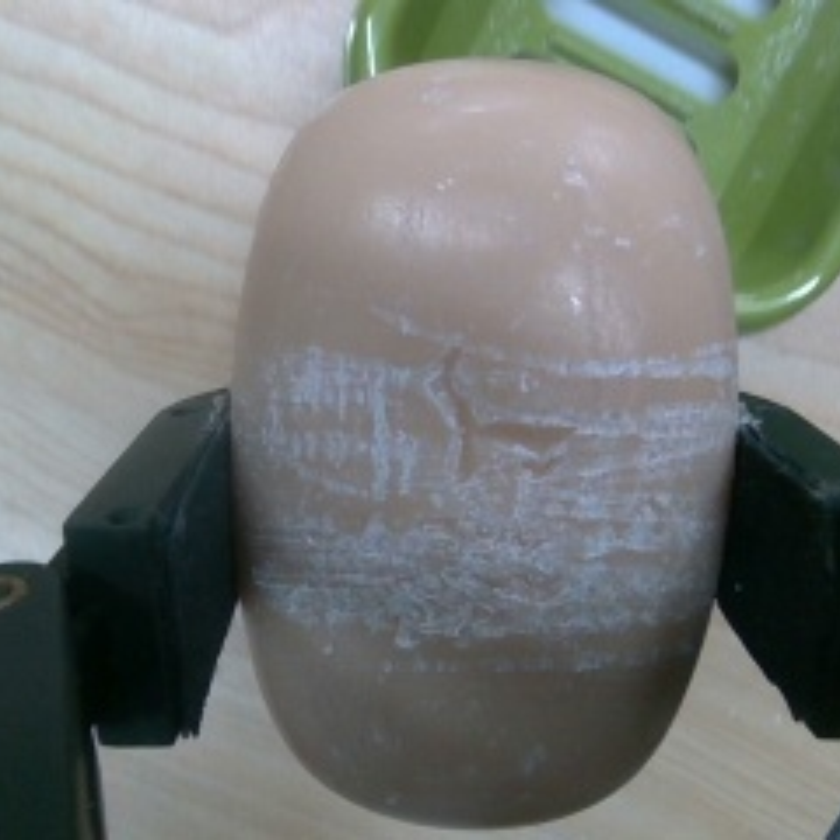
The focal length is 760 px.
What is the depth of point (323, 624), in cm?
7.3
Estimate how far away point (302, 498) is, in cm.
7.2
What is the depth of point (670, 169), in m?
0.070
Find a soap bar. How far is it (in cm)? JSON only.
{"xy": [488, 456], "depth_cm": 6.6}
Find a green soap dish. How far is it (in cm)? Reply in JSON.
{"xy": [806, 141], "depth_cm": 14.1}
